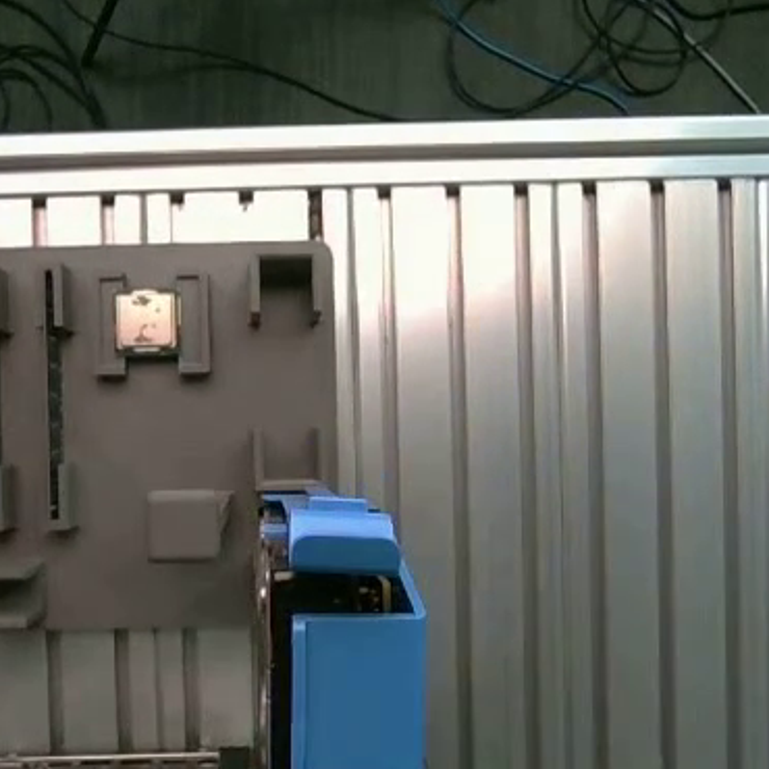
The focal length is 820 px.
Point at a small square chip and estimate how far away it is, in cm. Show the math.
Location: (150, 323)
Edge pixels: (146, 289), (146, 354)
Span in the image = 354 - 289 = 65 px
Actual span: about 3.6 cm
Depth = focal length * actual span / span in the image = 820 * 3.6 / 65 = 45.4 cm
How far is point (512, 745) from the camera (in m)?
0.48
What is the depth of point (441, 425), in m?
0.48
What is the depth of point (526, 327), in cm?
48.1
